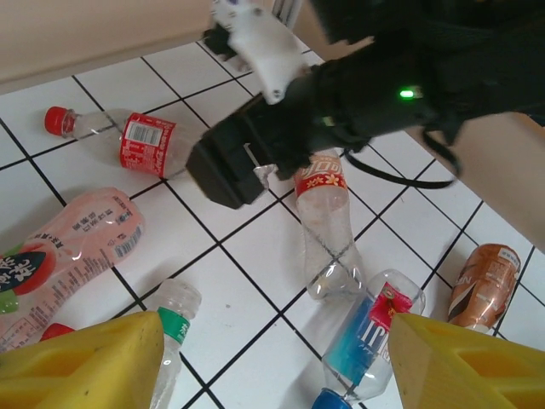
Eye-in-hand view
(1) Looking at this photo's reflection in a mirror, which side of the picture is the plastic bottle located at <176, 302> on, left or right?
A. right
B. left
Solution: A
(2) Camera's-eye view: which sideways move, left or right, would risk hitting the plastic bottle located at <176, 302>?
A. right
B. left
Solution: B
